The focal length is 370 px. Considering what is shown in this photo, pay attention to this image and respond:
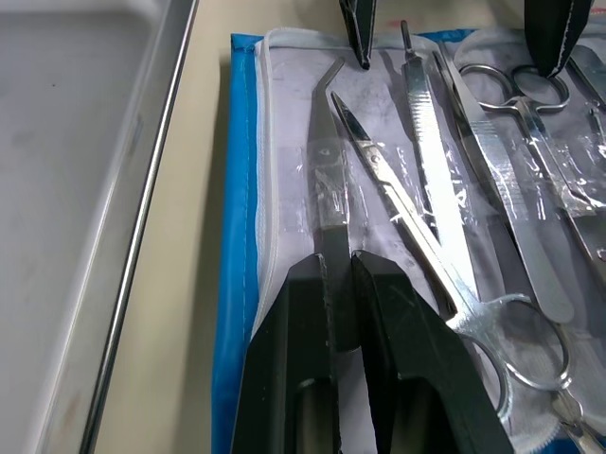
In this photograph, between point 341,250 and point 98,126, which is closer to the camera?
point 341,250

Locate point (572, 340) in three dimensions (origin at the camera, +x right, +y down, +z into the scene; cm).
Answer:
(7.1, 3.0, 9.7)

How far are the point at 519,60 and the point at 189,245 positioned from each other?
152mm

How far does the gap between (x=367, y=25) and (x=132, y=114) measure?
0.10m

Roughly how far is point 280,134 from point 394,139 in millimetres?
40

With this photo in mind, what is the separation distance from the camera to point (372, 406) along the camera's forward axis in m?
0.07

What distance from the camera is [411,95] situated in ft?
0.46

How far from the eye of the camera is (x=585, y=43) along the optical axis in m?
0.16

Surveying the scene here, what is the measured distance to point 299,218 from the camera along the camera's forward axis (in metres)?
0.11

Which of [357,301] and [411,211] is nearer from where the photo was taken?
[357,301]

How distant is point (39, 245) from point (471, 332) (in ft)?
0.45

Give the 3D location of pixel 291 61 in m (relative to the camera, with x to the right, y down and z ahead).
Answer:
(-0.005, -0.066, 0.148)

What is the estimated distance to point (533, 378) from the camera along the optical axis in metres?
0.09

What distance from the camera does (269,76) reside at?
5.52 inches

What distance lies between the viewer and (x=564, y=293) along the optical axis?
101 mm

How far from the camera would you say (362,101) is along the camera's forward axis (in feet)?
0.46

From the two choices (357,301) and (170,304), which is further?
(170,304)

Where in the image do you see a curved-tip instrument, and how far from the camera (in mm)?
(328, 190), 117 mm
